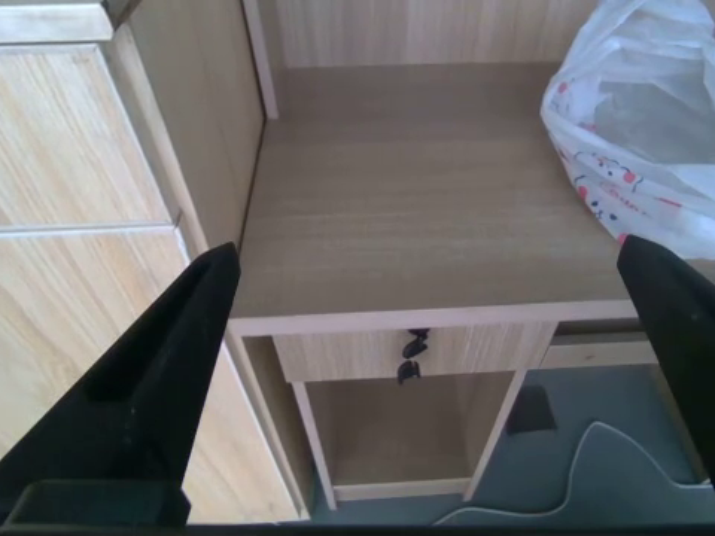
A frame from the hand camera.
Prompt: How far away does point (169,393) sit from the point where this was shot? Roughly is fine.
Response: Point (169,393) sits about 9 cm away.

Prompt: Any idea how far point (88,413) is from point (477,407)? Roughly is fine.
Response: Around 80 cm, point to point.

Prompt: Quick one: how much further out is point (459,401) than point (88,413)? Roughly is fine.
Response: Point (459,401) is farther by 87 cm.

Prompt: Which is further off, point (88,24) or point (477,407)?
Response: The more distant is point (477,407).

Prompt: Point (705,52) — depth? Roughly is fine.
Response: It's roughly 55 cm from the lens.

